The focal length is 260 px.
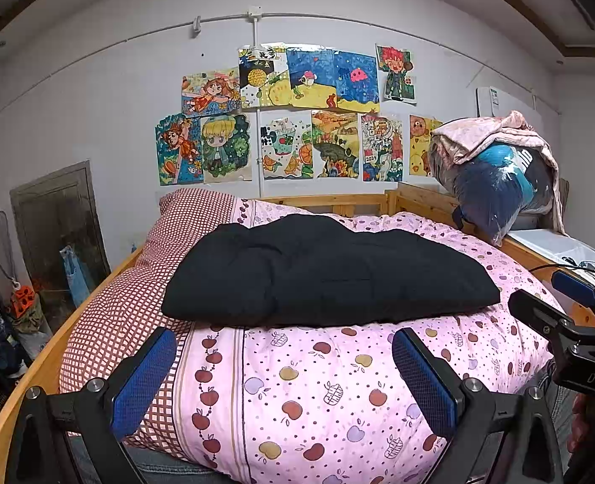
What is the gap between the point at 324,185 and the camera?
1.350 meters

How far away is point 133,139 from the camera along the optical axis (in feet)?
3.636

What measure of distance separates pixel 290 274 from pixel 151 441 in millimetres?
255

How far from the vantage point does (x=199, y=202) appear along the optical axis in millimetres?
698

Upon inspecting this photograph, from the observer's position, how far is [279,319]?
0.297 meters

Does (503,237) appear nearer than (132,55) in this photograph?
Yes

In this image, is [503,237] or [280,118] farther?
[280,118]

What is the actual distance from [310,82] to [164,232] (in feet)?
3.450

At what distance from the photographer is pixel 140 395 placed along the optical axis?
0.213 ft

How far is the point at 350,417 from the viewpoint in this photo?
0.653 ft

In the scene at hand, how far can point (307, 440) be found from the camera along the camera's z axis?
0.181 m

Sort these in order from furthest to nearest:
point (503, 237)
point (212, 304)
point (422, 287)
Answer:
point (503, 237)
point (422, 287)
point (212, 304)

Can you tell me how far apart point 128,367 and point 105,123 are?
1.559 m

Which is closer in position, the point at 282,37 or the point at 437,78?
the point at 282,37

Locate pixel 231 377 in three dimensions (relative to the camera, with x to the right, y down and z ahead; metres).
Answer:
(-0.066, 0.136, 0.231)

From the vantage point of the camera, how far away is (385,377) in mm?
233

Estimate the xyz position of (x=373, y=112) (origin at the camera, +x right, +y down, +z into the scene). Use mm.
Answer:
(416, -704, 1253)

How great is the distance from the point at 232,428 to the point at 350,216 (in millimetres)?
1260

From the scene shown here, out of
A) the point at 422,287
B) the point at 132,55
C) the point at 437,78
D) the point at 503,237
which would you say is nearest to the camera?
the point at 422,287

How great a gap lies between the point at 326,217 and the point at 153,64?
4.248 feet

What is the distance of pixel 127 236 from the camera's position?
1.263m

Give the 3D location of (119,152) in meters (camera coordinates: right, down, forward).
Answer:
(-0.953, -0.500, 1.113)

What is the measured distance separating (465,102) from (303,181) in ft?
4.101
